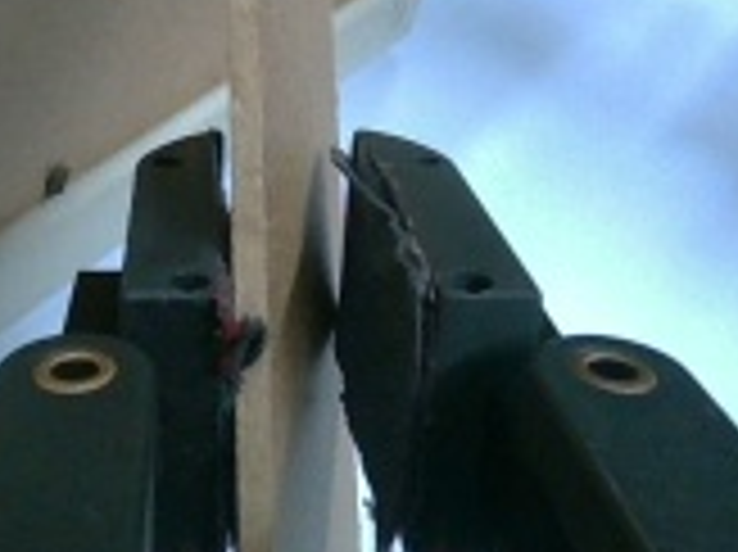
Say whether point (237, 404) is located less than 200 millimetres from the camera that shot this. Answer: yes
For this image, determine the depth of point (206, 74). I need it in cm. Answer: 22.0 centimetres.
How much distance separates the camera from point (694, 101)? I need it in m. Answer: I'd say 0.315 metres.
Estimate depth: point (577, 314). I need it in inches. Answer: I'd estimate 10.0 inches.
